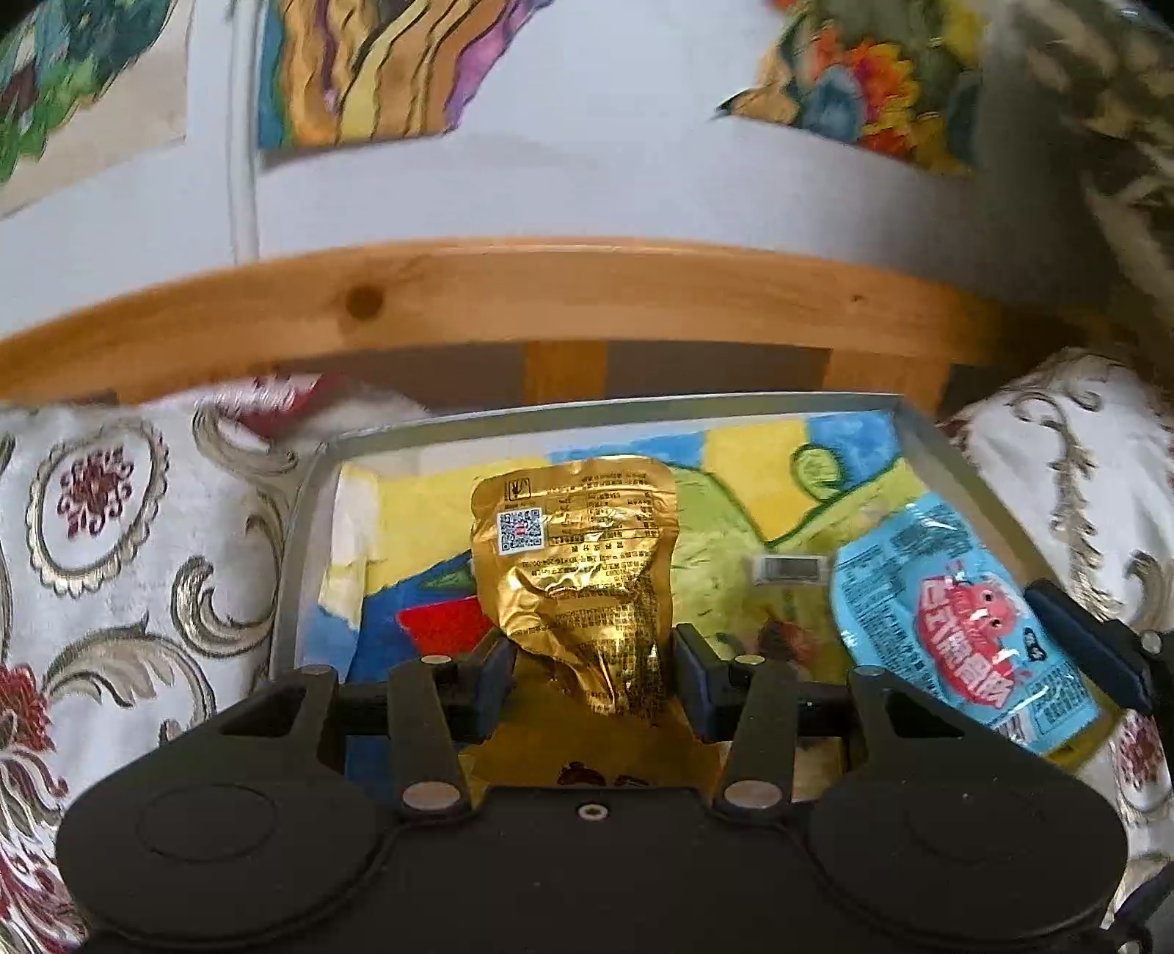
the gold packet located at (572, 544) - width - 5.4 cm
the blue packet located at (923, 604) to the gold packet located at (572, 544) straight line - 10.3 cm
